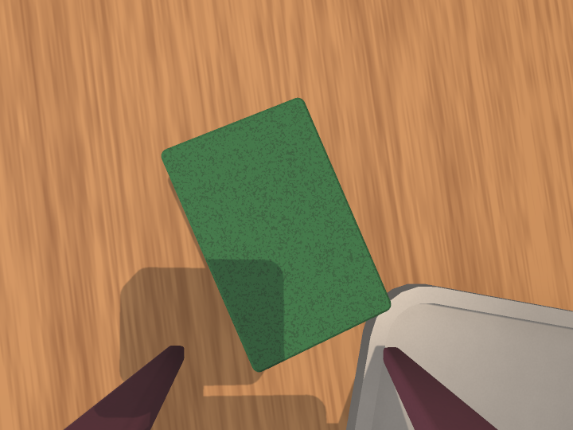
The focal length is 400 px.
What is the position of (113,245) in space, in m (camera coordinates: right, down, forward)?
(-0.072, 0.013, 0.167)

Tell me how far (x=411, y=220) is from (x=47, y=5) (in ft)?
0.600

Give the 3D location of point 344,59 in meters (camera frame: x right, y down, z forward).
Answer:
(0.026, -0.071, 0.183)

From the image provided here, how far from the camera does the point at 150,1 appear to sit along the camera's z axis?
0.174 m

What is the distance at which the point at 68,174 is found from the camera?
0.167 metres

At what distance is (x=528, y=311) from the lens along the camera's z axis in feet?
0.582

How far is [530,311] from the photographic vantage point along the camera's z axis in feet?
0.583

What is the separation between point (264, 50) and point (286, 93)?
21mm

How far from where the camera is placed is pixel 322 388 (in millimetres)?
175

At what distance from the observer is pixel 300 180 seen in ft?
0.484

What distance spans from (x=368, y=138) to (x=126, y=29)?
11.6 centimetres

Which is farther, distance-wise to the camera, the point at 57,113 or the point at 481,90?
the point at 481,90

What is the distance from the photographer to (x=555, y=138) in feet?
0.637

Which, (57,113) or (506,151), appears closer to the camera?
(57,113)

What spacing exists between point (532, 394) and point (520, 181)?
0.324 feet

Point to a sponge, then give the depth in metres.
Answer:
(276, 232), 0.146 metres

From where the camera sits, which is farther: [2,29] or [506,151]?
[506,151]

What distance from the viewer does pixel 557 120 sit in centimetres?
19.5
